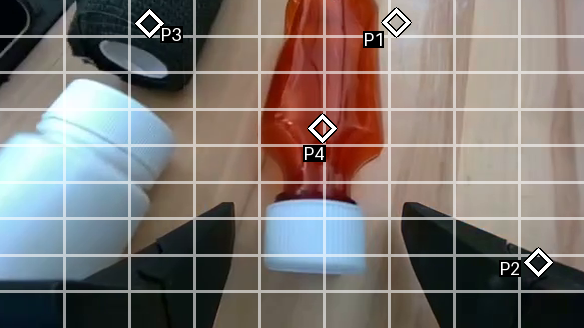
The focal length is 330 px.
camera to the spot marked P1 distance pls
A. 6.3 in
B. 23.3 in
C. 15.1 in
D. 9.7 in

A

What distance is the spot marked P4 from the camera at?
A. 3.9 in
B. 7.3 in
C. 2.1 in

A

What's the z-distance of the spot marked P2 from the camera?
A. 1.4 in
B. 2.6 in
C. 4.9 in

B

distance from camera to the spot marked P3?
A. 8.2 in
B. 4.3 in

B

